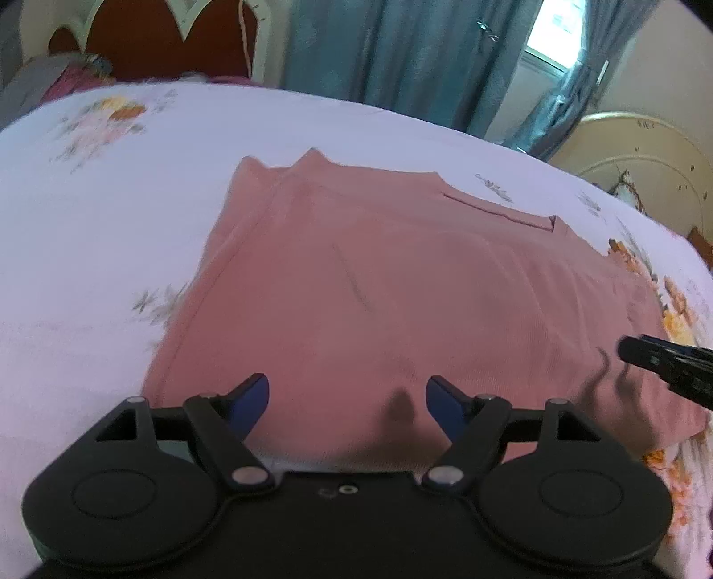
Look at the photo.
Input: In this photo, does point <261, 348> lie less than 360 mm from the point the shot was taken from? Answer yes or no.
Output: yes
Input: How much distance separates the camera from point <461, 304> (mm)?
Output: 221
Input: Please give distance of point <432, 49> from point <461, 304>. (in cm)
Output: 119.0
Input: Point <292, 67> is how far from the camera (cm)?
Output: 103.4
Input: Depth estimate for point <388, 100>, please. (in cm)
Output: 112.2
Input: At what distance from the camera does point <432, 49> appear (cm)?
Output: 92.3
